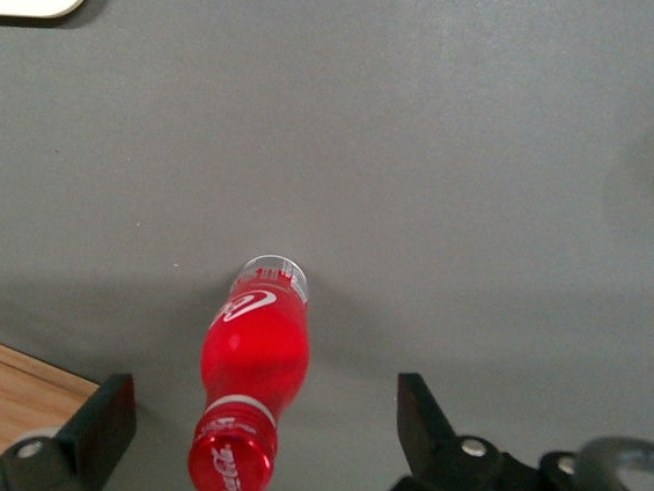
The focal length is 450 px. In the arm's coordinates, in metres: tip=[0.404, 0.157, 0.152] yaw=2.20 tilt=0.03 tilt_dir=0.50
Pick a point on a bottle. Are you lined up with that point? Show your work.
Bottle: pixel (256, 344)
Where the gripper would land: (267, 336)
Offset right in the image ~ -0.004 m
Offset up in the image ~ -0.002 m
Image right, in the arm's axes = (cos(yaw), sin(yaw)) = (cos(2.20), sin(2.20)) = (-0.589, 0.808)
Image up, in the arm's axes = (-sin(yaw), cos(yaw)) = (-0.808, -0.589)
Move = offset right * image right + offset up * image up = -0.004 * (-0.589, 0.808) + (-0.002) * (-0.808, -0.589) = (0.004, -0.002) m
New position = tip + move = (0.404, 0.157) + (0.004, -0.002) = (0.408, 0.155) m
Length of the move = sqrt(0.004**2 + (-0.002)**2) = 0.004 m
Lined up (within 0.02 m)? 0.004 < 0.02, so yes
